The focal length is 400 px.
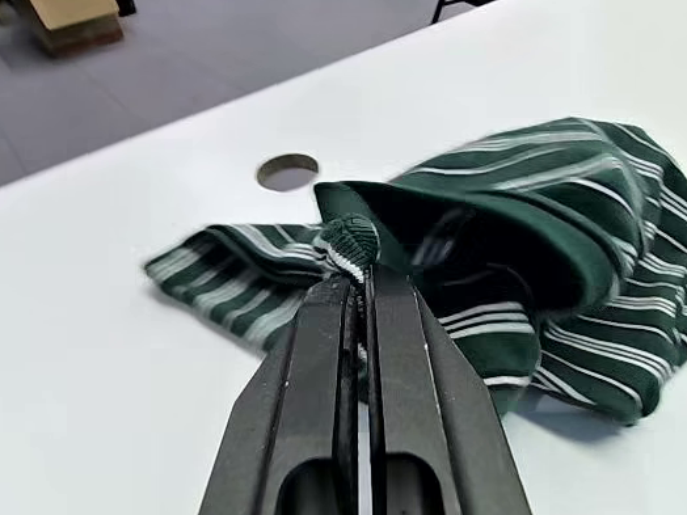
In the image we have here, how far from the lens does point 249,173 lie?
315mm

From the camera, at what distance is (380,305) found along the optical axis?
0.252 feet

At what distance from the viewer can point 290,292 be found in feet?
0.713

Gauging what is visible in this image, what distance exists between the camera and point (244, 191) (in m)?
0.299

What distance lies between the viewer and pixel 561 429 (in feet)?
0.558

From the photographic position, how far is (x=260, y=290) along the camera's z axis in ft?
0.718

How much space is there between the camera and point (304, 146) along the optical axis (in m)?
0.337

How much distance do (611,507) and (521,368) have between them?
0.070m

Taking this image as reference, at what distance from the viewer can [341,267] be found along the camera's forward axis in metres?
0.093

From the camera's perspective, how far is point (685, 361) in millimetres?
190

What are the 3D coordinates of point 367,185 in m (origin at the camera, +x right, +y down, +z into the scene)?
(0.007, -0.021, 0.115)

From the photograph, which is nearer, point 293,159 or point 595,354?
point 595,354

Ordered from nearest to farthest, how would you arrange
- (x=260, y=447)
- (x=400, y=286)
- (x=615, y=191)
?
(x=260, y=447), (x=400, y=286), (x=615, y=191)

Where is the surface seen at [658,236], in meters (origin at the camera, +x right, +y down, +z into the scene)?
(0.165, -0.011, 0.214)

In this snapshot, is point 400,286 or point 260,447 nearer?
point 260,447

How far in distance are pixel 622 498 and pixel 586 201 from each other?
0.377 ft

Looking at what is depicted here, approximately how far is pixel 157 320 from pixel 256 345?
62 mm

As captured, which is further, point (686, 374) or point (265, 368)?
point (686, 374)

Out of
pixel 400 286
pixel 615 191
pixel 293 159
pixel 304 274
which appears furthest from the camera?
pixel 293 159

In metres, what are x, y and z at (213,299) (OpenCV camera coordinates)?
(-0.072, 0.023, 0.217)

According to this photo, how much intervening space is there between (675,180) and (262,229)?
0.746 feet

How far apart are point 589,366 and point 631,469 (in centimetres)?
4.1

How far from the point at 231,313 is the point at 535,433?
6.02 inches
